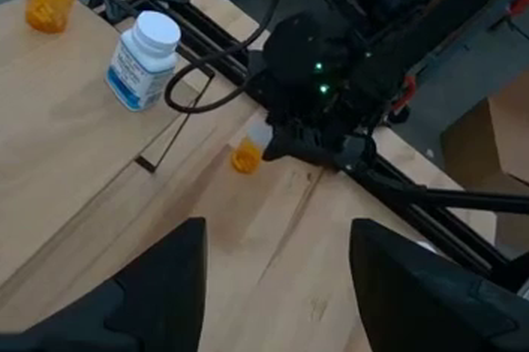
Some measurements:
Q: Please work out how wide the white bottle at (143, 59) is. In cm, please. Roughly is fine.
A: 6 centimeters.
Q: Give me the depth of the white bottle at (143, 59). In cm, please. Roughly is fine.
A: 41 centimeters.
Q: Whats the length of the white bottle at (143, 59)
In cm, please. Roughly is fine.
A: 9 centimeters.
